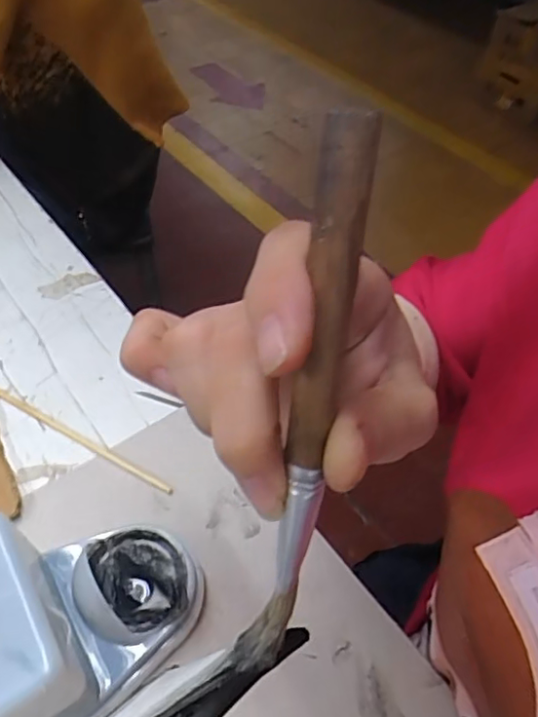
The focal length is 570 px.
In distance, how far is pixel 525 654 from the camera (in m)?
0.245

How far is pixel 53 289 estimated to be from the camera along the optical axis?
55.5cm

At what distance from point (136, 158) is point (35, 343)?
497 mm

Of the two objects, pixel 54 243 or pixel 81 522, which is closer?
pixel 81 522

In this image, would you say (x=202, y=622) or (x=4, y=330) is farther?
(x=4, y=330)

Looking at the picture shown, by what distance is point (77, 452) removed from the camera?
0.438 m

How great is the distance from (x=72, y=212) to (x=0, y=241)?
0.333 m

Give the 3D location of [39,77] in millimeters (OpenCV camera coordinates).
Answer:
(-293, -359, 735)

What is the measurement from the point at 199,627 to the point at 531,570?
20.7 centimetres

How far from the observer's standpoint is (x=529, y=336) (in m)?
0.292

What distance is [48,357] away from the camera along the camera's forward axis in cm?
50.0

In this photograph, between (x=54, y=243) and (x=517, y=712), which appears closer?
(x=517, y=712)

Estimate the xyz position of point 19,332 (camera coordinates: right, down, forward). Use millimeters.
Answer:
(-224, -23, 515)

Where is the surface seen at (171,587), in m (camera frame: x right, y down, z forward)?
(-0.060, 0.140, 0.350)

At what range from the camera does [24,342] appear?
1.670 ft

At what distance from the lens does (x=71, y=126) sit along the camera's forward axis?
31.74 inches

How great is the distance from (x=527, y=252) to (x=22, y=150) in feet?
2.408

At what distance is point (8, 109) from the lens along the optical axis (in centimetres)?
76.8

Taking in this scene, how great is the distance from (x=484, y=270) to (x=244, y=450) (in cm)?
24.5

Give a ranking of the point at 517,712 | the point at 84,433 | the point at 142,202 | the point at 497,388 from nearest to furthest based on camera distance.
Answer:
the point at 517,712
the point at 497,388
the point at 84,433
the point at 142,202

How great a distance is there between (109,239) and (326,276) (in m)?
0.918

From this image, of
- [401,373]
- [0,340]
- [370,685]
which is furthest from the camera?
[0,340]

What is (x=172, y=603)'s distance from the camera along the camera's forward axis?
1.128 feet
